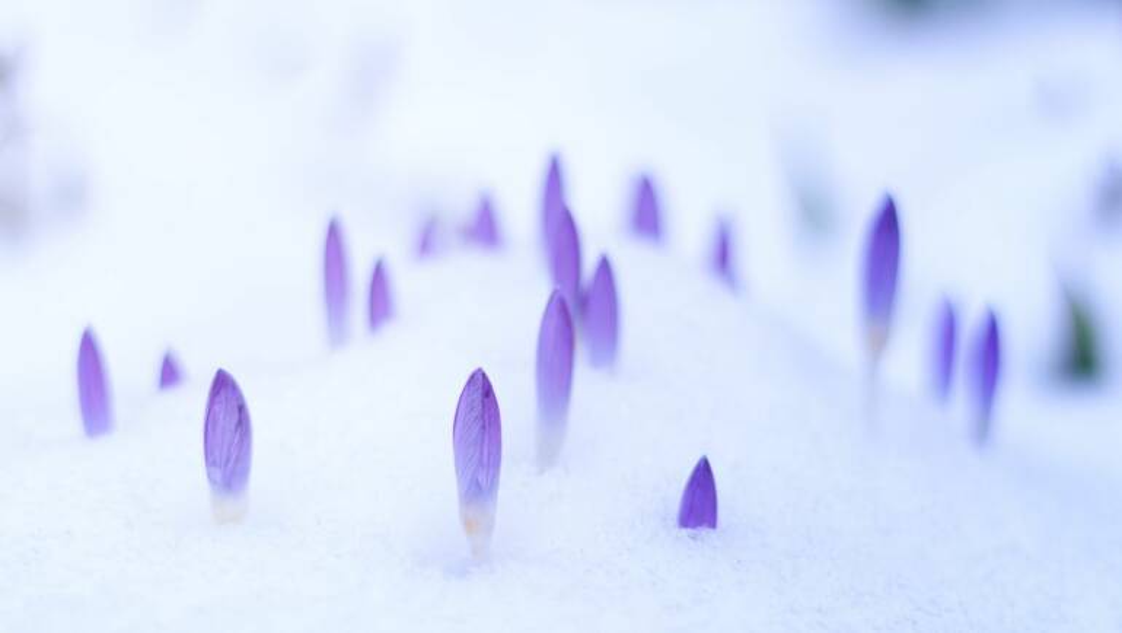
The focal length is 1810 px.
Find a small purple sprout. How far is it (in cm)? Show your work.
Position in the image: (477, 460)
Opposite edges: (477, 369), (478, 557)
Span in the image = √((478 - 477)² + (557 - 369)²) = 188 px
Real span ≈ 4.7 cm
Depth = focal length · real span / span in the image = 1810 · 4.7 / 188 = 45.2 cm
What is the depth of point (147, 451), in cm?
51.1
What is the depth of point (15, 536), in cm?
46.8
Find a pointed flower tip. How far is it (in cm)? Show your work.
Position in the image: (880, 274)
Opposite edges: (875, 358), (888, 196)
Span in the image = √((888 - 875)² + (358 - 196)²) = 163 px
Real span ≈ 4.9 cm
Depth = focal length · real span / span in the image = 1810 · 4.9 / 163 = 54.4 cm
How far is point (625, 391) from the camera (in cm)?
53.3
